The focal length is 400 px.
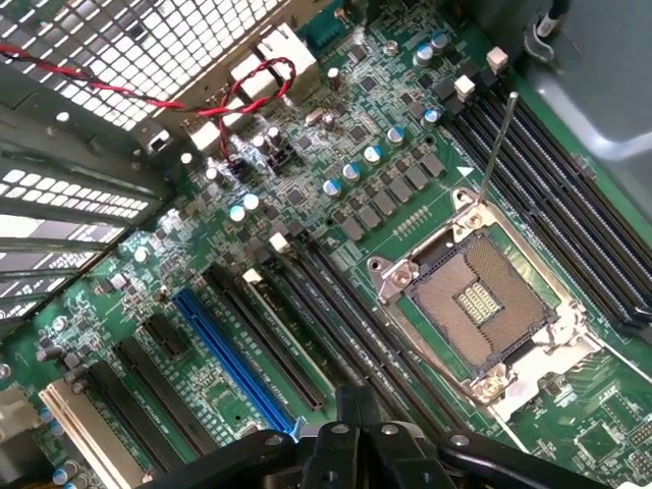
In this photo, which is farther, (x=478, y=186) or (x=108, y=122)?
(x=478, y=186)

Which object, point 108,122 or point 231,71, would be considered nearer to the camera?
point 108,122

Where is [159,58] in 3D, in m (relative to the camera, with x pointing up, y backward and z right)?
(0.073, -0.152, -0.063)

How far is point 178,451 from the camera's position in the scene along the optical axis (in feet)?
0.691

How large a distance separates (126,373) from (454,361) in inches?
6.83

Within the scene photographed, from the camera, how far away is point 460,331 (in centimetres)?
20.3

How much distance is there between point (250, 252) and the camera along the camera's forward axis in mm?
208

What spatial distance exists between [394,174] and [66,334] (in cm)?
19.6

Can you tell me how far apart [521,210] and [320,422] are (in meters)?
0.148

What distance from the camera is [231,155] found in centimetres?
21.2

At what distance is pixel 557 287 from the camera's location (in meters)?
0.201

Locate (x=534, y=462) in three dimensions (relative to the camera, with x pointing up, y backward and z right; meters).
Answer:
(-0.049, -0.091, 0.048)

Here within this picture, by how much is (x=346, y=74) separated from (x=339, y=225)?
7.9cm

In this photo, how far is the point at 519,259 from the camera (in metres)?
0.203

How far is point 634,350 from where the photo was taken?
19.9 cm

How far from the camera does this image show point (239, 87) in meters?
0.188

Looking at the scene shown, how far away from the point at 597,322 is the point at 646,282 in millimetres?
30

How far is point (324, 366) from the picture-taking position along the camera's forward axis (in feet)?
0.674

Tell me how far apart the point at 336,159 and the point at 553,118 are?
0.370ft

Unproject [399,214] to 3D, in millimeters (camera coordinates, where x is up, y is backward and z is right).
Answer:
(18, -207, 38)

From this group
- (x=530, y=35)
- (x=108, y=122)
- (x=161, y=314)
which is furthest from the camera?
(x=161, y=314)

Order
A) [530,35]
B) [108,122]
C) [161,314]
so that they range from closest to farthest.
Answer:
[108,122] < [530,35] < [161,314]

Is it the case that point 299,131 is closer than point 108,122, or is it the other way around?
point 108,122
